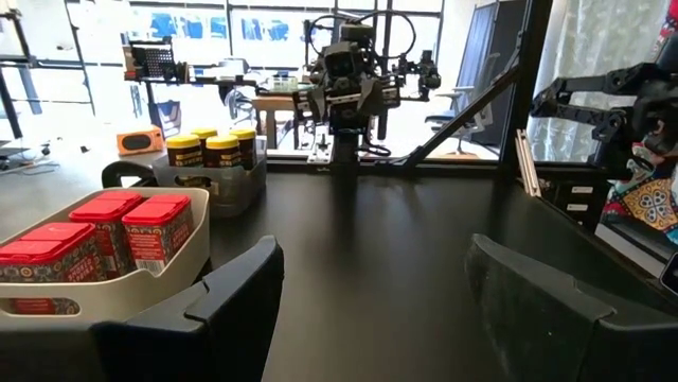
Q1. Give me the width of the jar at (222, 155), please. In inches, please. Round it.
A1. 2 inches.

Q2. Measure the straight-line distance from the white tray at (111, 300) to the red box at (159, 222). In inches, please. Round it.
A2. 4 inches.

Q3. What's the depth to the white tray at (111, 300), in inches? Round it.
A3. 10 inches.

Q4. What's the distance from my viewpoint to the red box at (159, 222), in inches? Round it.
A4. 13 inches.

Q5. So how far away from us is the jar at (222, 155) in this picture, in inches? Round it.
A5. 21 inches.

